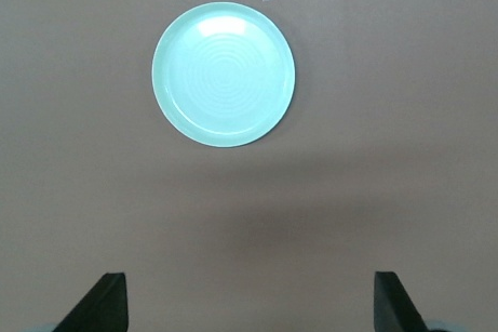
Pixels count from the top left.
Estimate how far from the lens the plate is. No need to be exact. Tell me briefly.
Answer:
Roughly 54 cm.
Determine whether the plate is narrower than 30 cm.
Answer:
yes
